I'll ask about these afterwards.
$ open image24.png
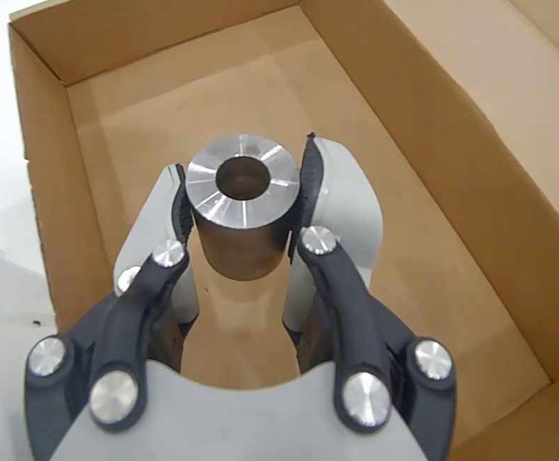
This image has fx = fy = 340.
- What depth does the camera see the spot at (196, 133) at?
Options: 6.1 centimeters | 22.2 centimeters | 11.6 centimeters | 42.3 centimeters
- 22.2 centimeters
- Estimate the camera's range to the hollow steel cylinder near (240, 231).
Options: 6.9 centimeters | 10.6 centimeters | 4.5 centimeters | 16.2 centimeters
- 10.6 centimeters
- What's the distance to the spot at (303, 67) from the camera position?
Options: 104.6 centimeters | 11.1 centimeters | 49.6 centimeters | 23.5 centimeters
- 23.5 centimeters
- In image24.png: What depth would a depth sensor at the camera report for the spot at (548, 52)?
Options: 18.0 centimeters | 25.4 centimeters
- 25.4 centimeters
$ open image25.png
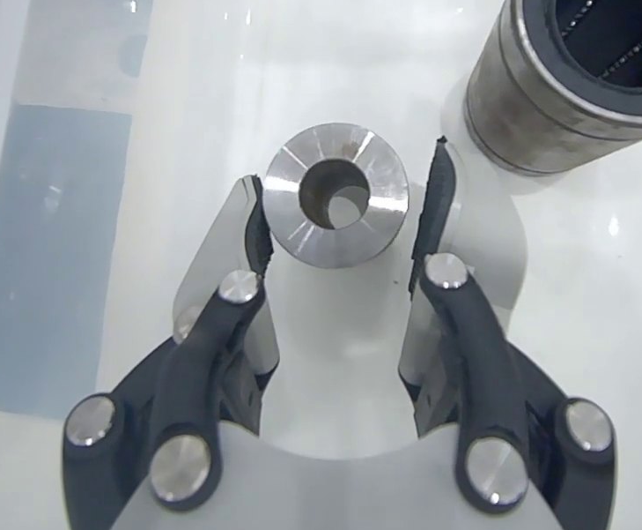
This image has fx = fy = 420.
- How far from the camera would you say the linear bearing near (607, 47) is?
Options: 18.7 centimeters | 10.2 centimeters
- 10.2 centimeters
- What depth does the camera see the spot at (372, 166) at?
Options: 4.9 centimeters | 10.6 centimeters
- 10.6 centimeters
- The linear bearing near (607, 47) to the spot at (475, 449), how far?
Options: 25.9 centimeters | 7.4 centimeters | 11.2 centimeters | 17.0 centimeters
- 11.2 centimeters
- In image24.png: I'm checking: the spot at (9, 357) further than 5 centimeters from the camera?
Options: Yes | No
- Yes
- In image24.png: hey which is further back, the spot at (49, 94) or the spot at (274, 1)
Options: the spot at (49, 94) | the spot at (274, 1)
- the spot at (274, 1)
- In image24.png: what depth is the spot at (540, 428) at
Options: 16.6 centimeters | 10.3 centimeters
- 16.6 centimeters
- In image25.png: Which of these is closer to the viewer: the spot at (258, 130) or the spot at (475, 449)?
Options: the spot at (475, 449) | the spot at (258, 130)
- the spot at (475, 449)
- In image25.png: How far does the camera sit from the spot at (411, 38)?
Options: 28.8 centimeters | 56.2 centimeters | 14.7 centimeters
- 14.7 centimeters
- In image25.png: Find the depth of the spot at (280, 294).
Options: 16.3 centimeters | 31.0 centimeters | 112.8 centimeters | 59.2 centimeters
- 16.3 centimeters
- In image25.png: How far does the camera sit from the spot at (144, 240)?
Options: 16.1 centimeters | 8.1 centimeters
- 16.1 centimeters
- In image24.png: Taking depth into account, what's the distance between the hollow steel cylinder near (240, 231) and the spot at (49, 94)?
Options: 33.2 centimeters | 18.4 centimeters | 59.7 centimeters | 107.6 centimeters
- 18.4 centimeters
